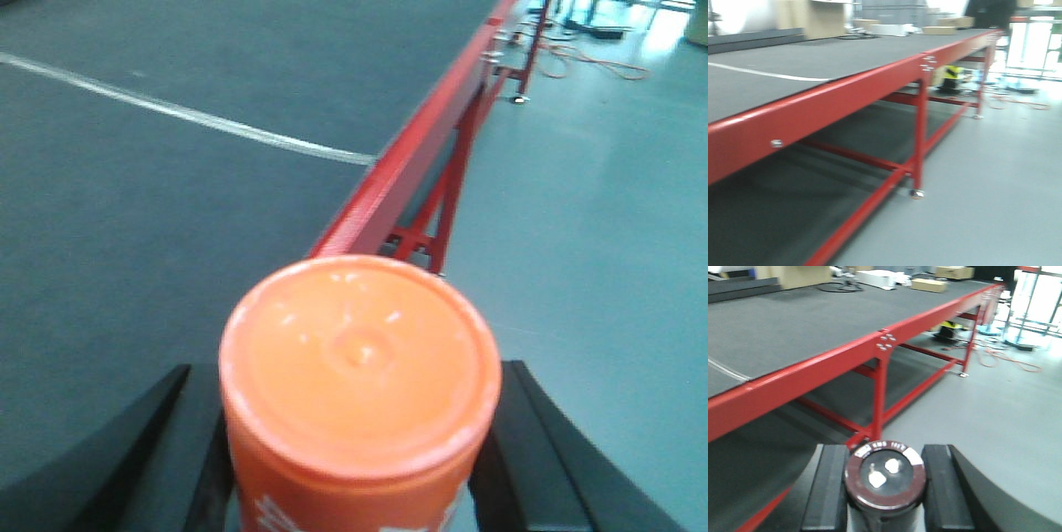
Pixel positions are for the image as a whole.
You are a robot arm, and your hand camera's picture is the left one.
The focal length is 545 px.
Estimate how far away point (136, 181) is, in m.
0.670
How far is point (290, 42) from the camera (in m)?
1.000
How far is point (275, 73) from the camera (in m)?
0.910
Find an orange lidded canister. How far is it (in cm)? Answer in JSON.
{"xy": [361, 354], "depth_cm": 9.5}
